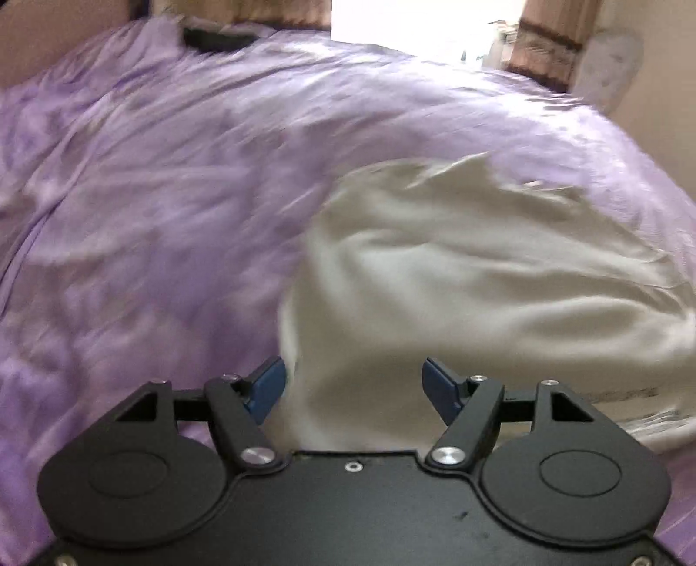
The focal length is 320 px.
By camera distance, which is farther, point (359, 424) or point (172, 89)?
point (172, 89)

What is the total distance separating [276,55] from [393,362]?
2.851ft

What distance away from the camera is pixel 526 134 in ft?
1.702

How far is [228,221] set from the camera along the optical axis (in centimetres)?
26.0

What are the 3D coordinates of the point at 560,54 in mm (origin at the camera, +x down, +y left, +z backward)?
(-1344, -1194, -1264)

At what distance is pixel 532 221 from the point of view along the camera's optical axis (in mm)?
307

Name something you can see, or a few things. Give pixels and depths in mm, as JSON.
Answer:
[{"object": "cream-white garment", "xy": [477, 283], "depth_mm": 226}, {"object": "purple bedsheet", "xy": [153, 195], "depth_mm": 273}]

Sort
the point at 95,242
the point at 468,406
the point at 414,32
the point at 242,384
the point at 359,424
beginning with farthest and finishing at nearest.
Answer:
the point at 414,32 > the point at 95,242 > the point at 359,424 > the point at 242,384 > the point at 468,406

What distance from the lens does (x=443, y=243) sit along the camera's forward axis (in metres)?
0.255

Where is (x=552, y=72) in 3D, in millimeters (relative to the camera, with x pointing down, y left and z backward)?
(-1249, -1161, -1365)

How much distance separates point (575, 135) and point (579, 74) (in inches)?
50.25

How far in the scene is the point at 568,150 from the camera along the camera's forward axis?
52.0cm

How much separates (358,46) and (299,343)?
3.735 feet

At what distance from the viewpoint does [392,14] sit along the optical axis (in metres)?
1.775

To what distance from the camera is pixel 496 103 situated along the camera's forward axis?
648mm

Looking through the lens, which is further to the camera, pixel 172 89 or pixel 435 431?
pixel 172 89

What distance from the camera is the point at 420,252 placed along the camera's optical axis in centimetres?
24.2
